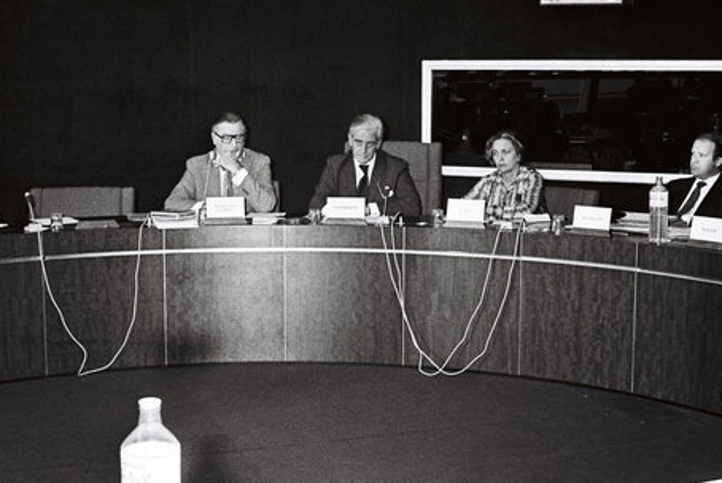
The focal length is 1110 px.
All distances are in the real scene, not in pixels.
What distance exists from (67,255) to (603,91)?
3.57 metres

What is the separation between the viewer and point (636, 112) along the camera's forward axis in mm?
7107

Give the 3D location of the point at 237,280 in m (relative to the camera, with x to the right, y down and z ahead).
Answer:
(-0.65, 0.20, 5.87)

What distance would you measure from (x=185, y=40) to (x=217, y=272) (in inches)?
88.3

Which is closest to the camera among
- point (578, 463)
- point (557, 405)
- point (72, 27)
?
point (578, 463)

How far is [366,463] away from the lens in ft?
14.4

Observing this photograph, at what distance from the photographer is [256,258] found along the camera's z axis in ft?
19.2

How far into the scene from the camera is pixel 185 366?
5.89 meters

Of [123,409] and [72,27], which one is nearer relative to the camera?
[123,409]

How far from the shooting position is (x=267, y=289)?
5.89 m

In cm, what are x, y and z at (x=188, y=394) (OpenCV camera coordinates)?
(-83, 74, 537)

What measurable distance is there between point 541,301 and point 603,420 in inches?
31.0

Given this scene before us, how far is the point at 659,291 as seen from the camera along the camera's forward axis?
518 centimetres

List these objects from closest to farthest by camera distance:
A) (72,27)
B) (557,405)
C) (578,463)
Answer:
1. (578,463)
2. (557,405)
3. (72,27)

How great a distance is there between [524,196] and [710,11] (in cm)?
194

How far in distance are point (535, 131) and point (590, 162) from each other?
0.42 m

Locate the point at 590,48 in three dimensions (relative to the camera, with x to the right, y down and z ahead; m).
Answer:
(1.48, -1.25, 7.16)

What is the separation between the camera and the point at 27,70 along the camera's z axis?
286 inches

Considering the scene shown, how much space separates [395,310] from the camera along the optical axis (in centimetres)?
586

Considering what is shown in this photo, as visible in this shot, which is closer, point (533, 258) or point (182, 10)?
point (533, 258)

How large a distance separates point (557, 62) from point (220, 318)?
290cm

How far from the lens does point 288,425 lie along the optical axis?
16.1ft

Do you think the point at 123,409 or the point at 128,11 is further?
the point at 128,11
